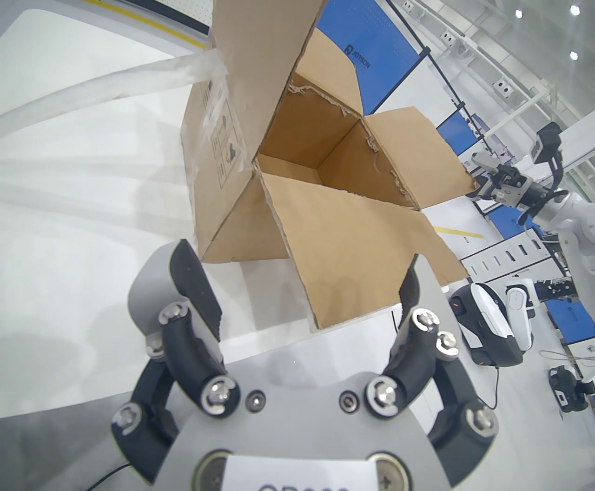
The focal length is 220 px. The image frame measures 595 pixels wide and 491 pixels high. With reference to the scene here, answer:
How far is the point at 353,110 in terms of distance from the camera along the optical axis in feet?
1.39

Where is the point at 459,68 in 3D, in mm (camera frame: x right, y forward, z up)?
(3832, 5095, 4374)

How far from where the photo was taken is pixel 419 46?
2.27 m

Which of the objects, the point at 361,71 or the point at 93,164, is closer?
the point at 93,164

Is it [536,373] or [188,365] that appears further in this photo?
[536,373]

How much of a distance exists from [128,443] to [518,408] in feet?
10.13

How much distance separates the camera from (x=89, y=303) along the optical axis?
194 millimetres

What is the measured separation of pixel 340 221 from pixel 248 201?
8.2 centimetres

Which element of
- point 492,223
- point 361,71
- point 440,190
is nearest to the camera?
point 440,190

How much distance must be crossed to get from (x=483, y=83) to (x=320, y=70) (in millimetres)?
7569

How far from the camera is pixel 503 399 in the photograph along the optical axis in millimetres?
1760

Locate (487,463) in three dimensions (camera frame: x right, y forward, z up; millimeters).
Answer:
(1213, 1284, -1447)

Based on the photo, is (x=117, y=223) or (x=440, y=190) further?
(x=440, y=190)

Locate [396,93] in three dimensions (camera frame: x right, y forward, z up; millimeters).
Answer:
(1184, 2757, 1943)

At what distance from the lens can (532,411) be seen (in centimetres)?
201.6

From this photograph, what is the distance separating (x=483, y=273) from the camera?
256.3cm

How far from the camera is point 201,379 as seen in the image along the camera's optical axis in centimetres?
6.8

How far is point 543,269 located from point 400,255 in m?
3.09

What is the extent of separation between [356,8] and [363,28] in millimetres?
197

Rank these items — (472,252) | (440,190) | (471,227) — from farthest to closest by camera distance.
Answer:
(471,227) → (472,252) → (440,190)

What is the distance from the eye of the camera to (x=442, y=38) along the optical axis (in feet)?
15.39

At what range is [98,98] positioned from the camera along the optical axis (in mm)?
173

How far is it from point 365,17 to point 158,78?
2712mm
